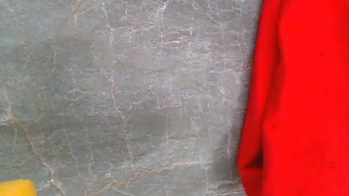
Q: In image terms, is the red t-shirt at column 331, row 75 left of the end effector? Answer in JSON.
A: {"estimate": false}
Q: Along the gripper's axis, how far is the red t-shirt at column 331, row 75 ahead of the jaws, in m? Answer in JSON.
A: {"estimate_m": 0.106}
